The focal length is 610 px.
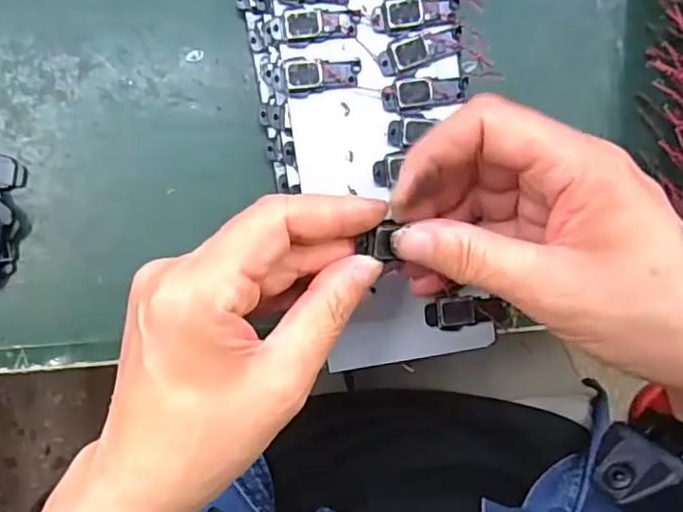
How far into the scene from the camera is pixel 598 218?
201mm

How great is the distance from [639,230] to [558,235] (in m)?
0.026

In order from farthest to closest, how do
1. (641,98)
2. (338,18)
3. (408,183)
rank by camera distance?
(641,98) → (338,18) → (408,183)

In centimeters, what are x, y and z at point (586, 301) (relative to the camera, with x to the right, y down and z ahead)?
(8.1, 1.5, 20.4)

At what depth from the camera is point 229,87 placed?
1.008 feet

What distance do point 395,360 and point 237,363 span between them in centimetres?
10.6

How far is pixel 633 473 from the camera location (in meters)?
0.232

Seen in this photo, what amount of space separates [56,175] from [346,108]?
145mm

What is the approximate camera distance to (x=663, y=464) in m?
0.228

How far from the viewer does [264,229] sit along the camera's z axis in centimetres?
19.9

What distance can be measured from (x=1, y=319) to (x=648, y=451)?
0.295 m

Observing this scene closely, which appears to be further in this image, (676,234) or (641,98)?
(641,98)

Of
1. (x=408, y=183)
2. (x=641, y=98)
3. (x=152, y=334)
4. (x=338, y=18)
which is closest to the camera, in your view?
(x=152, y=334)

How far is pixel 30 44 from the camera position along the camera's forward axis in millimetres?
298

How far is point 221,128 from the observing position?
30.7 centimetres

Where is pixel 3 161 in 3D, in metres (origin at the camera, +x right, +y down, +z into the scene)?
(-0.163, -0.045, 0.293)

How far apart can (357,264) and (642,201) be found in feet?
0.319

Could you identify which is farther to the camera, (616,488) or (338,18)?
(338,18)

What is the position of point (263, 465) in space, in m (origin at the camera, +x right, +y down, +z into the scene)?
(-0.053, 0.142, 0.405)

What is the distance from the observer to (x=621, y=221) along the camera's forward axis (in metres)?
0.199

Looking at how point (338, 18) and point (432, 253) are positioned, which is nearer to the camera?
point (432, 253)

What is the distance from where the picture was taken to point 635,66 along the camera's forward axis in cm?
32.7

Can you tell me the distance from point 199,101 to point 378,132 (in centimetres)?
9.2
